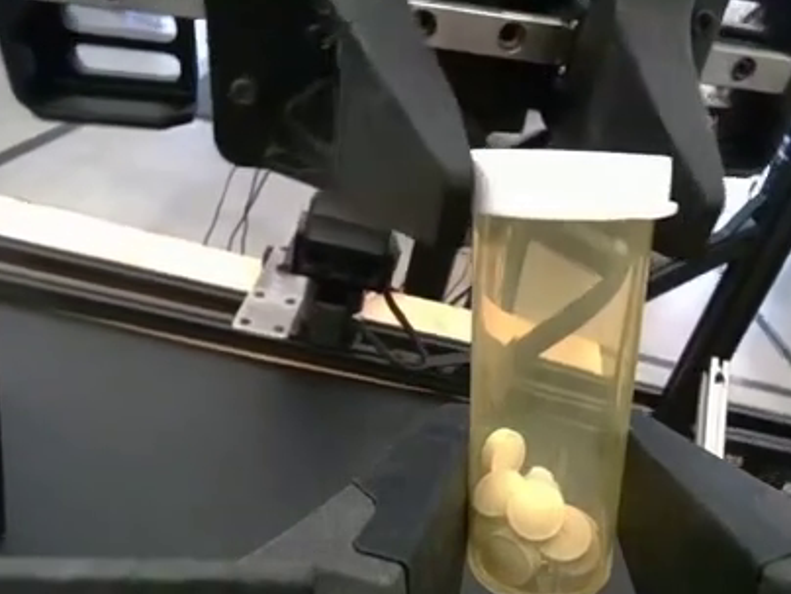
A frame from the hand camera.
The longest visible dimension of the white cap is 2.5 centimetres.
